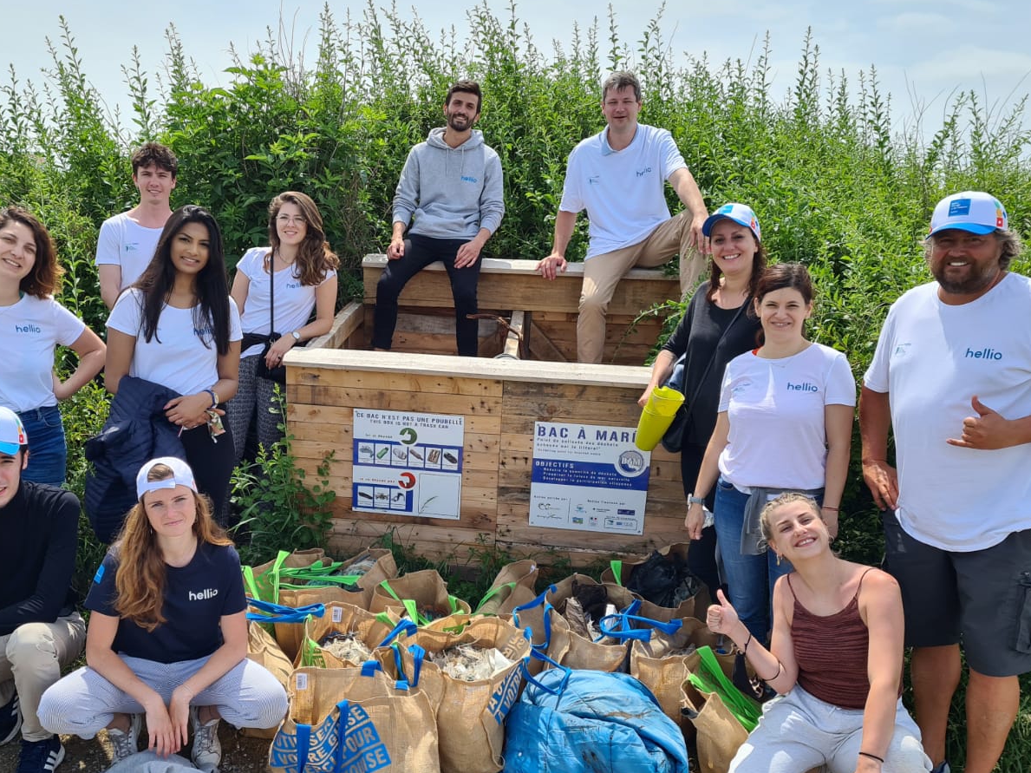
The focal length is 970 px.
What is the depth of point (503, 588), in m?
4.805
